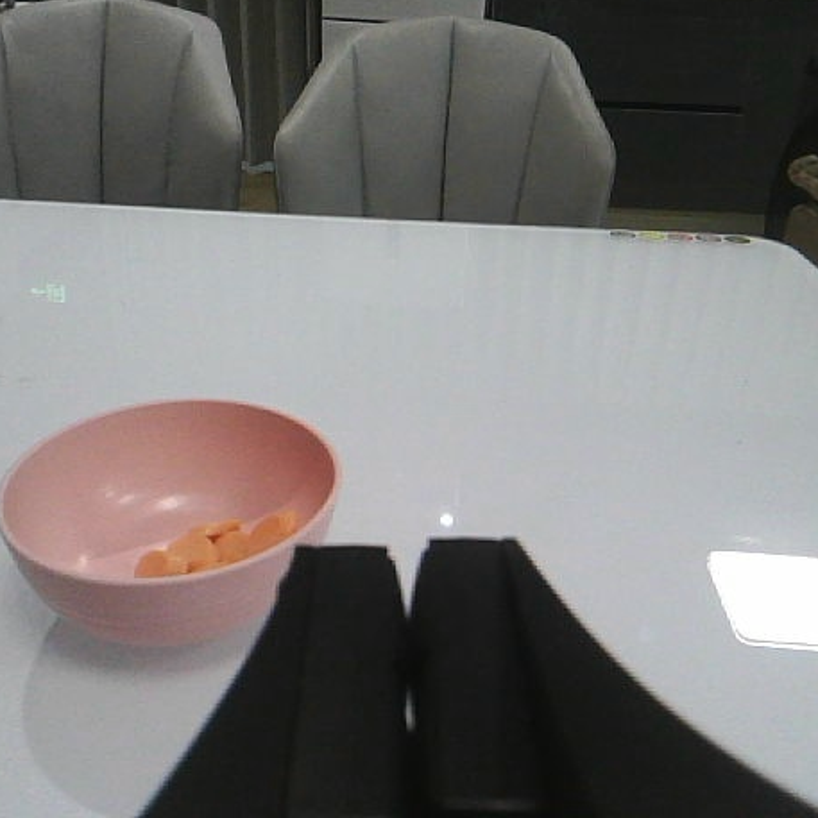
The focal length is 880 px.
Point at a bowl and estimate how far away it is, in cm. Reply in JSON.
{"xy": [127, 478], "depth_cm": 39.6}
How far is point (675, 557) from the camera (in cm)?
41.7
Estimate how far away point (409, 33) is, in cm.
129.3
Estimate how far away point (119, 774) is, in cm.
30.0
